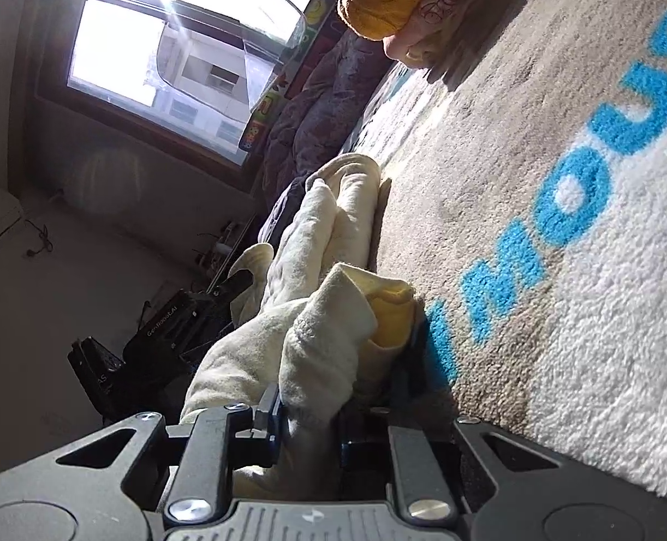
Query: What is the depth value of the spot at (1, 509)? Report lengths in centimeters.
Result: roughly 3.9 cm
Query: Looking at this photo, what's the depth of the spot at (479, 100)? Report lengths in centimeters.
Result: roughly 20.3 cm
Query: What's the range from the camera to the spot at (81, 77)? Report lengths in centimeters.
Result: roughly 187.0 cm
